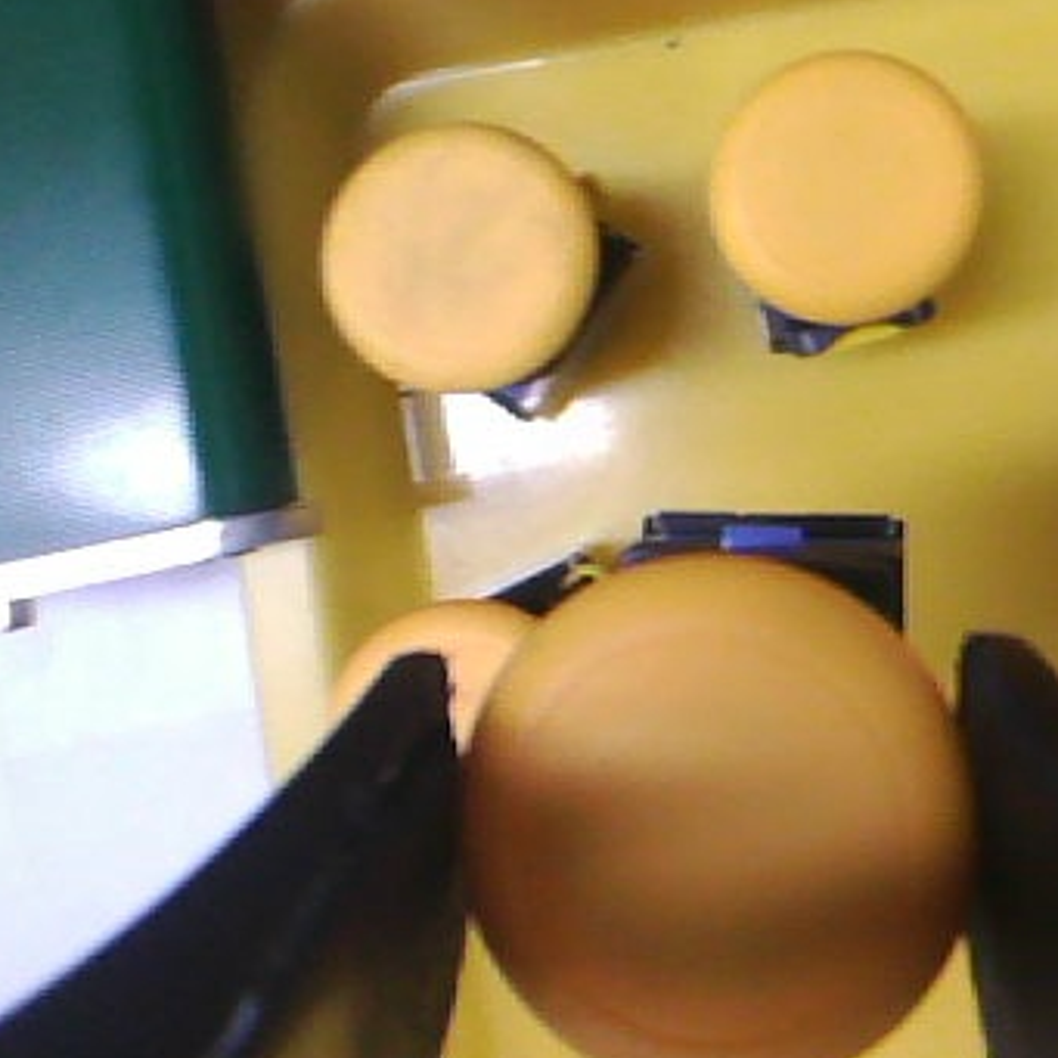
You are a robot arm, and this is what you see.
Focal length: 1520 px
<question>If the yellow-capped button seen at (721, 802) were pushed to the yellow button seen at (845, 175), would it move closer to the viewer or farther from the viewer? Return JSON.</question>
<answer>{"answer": "farther"}</answer>
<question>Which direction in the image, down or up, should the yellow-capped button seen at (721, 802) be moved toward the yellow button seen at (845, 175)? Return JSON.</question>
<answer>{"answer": "up"}</answer>
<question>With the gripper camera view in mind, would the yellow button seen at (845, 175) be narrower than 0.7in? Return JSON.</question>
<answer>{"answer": false}</answer>
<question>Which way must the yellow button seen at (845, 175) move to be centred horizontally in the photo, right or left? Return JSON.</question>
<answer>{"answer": "left"}</answer>
